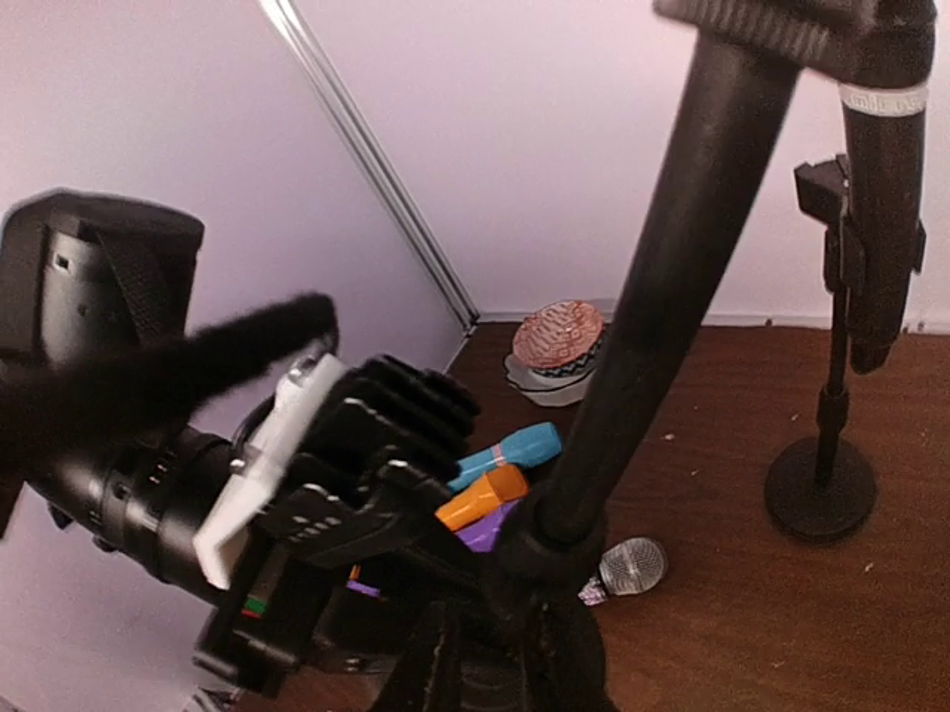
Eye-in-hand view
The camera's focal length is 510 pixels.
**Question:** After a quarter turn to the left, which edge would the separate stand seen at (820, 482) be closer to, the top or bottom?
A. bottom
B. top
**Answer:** B

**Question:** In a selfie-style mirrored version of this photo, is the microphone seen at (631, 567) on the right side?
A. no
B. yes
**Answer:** A

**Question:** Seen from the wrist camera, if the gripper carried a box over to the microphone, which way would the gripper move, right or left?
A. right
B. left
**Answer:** A

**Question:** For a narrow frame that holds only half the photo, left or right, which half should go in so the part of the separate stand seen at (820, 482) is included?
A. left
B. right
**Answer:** B

